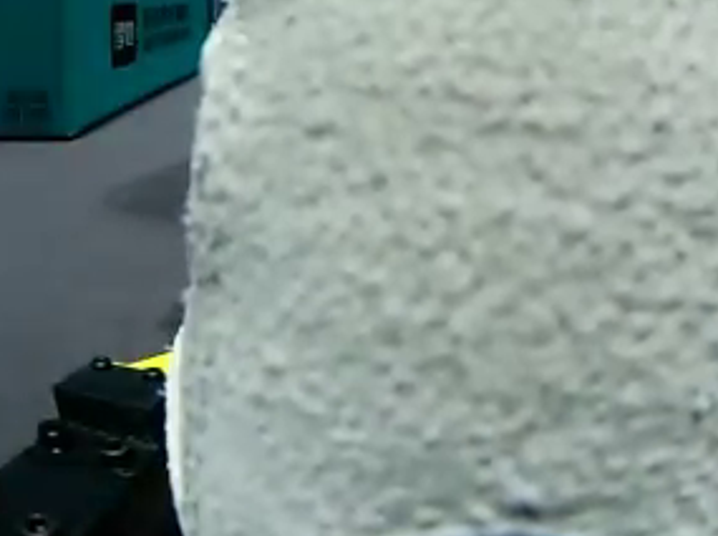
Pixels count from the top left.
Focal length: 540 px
**What distance separates point (361,298) from the camera?
A) 0.030 m
B) 0.046 m**
B

**Tell me if point (711,86) is nearer to the camera than 0.07 m.
A) Yes
B) No**
A

**Which is closer to where the photo was taken from, point (99,18) or point (177,217)?
A) point (99,18)
B) point (177,217)**
B

**Estimate the distance from the camera to point (560,340).
A) 0.077 m
B) 0.042 m**
B

**what is distance of point (81,129) to the camera
A) 0.099 m
B) 0.380 m
C) 0.155 m
D) 0.242 m**
B

**Compute the depth of point (109,469) in camera coordinates.
A) 0.066 m
B) 0.041 m**
A

**Point (109,469) to point (177,217), how far?
A) 0.202 m
B) 0.359 m**
A

